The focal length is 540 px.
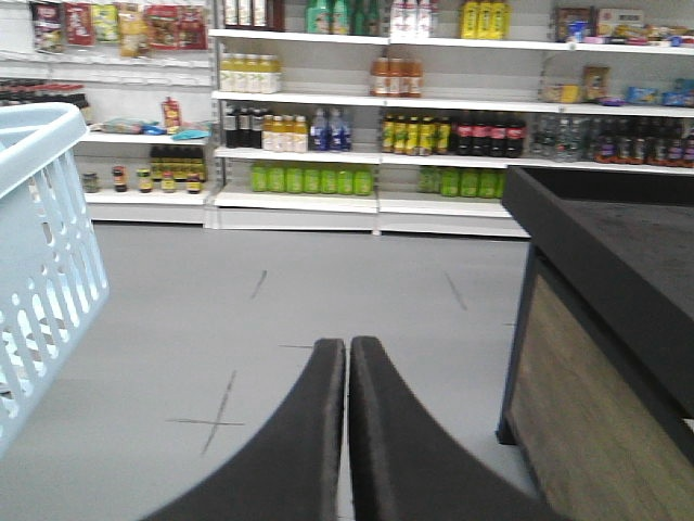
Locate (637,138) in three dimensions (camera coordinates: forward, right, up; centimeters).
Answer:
(284.9, 155.3, 56.4)

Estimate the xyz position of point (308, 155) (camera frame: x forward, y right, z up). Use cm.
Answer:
(287.3, -18.8, 47.9)

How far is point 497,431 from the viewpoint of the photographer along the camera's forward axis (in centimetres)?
148.4

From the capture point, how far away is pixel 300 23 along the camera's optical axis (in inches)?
114.27

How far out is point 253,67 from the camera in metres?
2.722

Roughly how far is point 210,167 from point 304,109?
67.8cm

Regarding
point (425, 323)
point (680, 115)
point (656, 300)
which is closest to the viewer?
point (656, 300)

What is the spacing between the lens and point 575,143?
2925 mm

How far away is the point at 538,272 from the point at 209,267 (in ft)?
5.306

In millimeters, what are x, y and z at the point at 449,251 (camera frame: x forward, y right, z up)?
(2763, 547, -33)

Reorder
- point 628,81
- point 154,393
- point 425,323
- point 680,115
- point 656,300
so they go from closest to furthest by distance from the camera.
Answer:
point 656,300 < point 154,393 < point 425,323 < point 680,115 < point 628,81

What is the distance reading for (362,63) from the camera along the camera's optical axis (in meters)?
2.972

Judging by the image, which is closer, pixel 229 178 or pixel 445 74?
pixel 445 74

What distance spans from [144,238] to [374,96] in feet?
4.665

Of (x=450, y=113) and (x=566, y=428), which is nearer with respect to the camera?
(x=566, y=428)

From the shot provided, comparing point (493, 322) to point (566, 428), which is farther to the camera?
point (493, 322)

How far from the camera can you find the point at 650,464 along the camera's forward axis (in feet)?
2.575

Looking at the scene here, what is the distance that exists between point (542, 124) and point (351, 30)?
118.7 centimetres

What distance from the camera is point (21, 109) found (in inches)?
15.57

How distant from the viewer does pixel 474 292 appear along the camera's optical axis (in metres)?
2.331

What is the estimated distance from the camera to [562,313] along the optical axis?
1.105m

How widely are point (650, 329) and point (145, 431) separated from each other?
125.5 cm

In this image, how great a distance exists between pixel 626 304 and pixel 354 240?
212.6 centimetres
